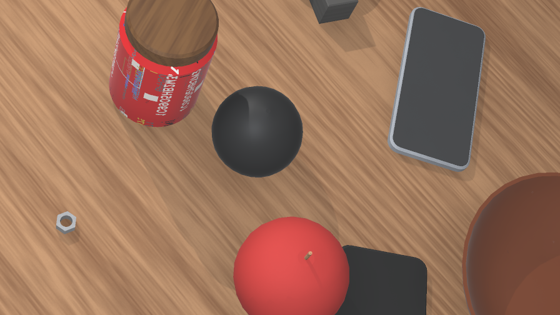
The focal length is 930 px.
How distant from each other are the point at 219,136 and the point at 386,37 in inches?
7.99

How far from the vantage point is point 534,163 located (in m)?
0.771

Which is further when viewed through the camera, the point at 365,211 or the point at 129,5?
the point at 365,211

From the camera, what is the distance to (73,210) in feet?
2.145

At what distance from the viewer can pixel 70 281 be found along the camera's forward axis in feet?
2.075

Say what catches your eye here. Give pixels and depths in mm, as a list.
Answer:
- nut (68, 217): 647 mm
- jar (162, 59): 608 mm
- ball (257, 131): 645 mm
- phone (437, 90): 766 mm

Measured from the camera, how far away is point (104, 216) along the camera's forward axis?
658 millimetres

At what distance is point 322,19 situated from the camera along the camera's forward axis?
76.6 centimetres

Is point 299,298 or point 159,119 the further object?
point 159,119

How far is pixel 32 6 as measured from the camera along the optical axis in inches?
28.06

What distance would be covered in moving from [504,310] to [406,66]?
0.212 m

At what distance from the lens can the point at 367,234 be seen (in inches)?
27.72

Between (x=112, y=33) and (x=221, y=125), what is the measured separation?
5.19 inches

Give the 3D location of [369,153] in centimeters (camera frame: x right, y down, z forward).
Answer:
(7.0, -0.3, 73.4)

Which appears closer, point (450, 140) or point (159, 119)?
point (159, 119)

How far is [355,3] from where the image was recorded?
2.498 feet

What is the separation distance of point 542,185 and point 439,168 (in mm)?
81

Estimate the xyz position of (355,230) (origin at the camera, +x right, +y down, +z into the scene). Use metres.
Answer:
(0.057, 0.055, 0.703)
